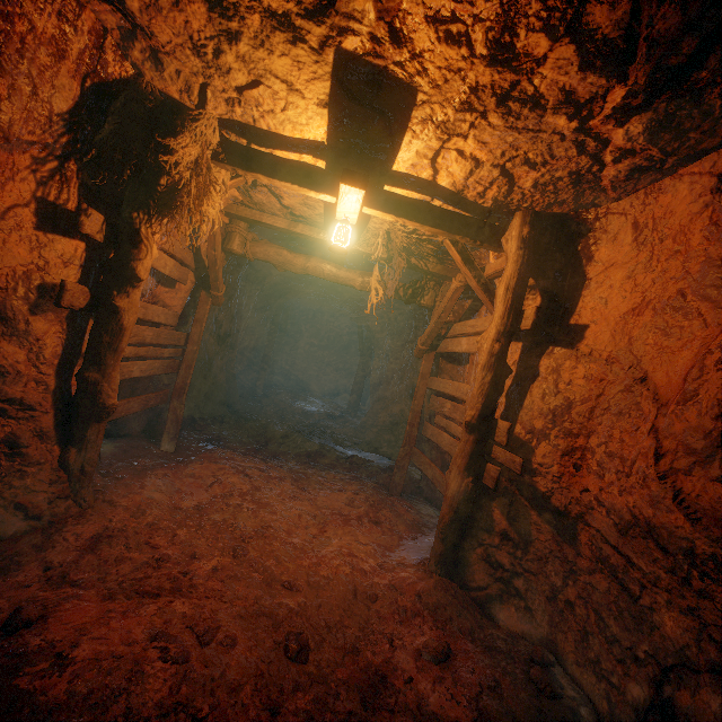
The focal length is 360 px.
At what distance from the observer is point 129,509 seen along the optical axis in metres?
4.06

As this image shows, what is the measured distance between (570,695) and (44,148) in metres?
6.14

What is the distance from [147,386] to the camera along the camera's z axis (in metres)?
6.60

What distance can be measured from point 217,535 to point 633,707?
386 cm

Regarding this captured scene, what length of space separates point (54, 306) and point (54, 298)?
0.24 feet

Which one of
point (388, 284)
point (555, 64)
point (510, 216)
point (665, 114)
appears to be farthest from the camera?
point (388, 284)

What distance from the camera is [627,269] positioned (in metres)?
3.49

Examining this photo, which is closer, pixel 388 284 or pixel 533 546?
pixel 533 546

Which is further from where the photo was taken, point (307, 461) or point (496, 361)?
point (307, 461)

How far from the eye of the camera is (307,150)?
13.9 feet

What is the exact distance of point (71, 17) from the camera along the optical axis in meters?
2.78

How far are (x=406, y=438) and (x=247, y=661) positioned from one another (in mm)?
4579

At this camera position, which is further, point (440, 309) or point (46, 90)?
point (440, 309)

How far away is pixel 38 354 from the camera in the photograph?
331 cm

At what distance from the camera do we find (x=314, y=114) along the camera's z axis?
351 centimetres

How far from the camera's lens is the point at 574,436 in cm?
350

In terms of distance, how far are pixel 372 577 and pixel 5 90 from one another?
17.3ft

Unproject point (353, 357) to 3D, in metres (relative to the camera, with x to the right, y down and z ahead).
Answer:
(-0.42, -0.23, 20.75)

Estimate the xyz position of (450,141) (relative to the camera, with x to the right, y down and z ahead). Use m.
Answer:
(0.83, -2.02, 3.32)

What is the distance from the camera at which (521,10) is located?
1.94 meters

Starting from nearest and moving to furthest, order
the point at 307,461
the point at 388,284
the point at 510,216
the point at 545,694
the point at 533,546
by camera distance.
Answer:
1. the point at 545,694
2. the point at 533,546
3. the point at 510,216
4. the point at 388,284
5. the point at 307,461

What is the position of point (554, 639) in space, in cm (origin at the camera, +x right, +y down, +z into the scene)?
(175, 252, 327)

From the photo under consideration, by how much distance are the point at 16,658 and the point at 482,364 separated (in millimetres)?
4349
